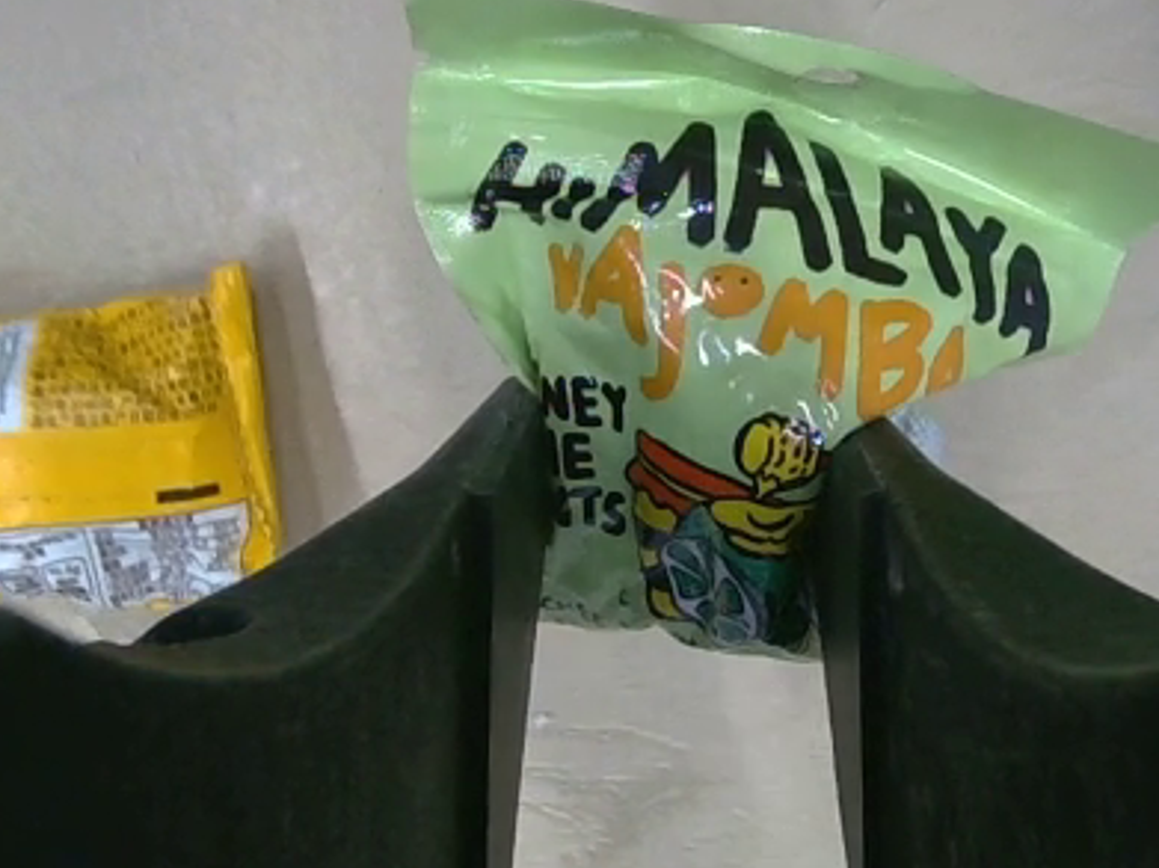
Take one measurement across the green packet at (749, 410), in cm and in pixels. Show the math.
True size ≈ 7.0 cm
Endpoints: (707, 645), (815, 41)
Size in the image = sqrt((815 - 707)^2 + (645 - 41)^2) = 614 px
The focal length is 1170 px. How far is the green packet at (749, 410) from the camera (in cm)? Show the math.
Distance from the camera = focal length * true size / size in the image = 1170 * 7.0 / 614 = 13.3 cm
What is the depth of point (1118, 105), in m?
0.20
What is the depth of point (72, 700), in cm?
4.0
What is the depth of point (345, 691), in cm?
6.0
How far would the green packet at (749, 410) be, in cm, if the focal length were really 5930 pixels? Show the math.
Distance from the camera = focal length * true size / size in the image = 5930 * 7.0 / 614 = 67.6 cm
